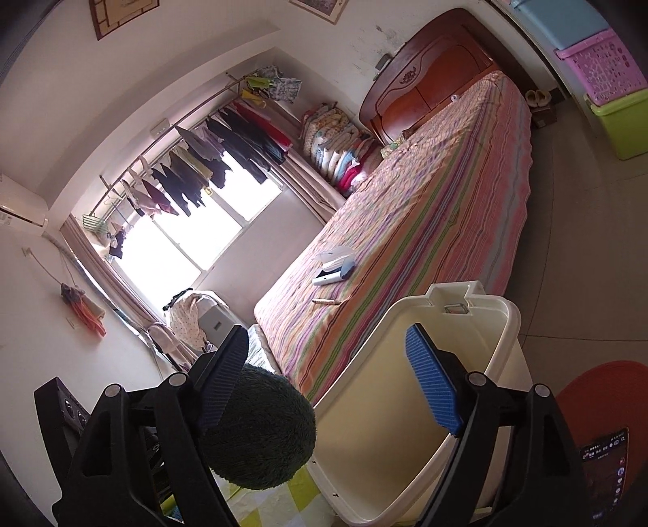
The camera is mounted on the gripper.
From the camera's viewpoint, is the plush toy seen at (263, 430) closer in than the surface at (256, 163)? Yes
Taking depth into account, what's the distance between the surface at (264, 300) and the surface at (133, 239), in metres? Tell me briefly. Around 2.2 m.
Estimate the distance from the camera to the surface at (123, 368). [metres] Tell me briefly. Roughly 1.0 m.
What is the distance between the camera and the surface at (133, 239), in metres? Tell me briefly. It's about 2.3 m away.
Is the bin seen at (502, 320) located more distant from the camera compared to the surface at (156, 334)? No
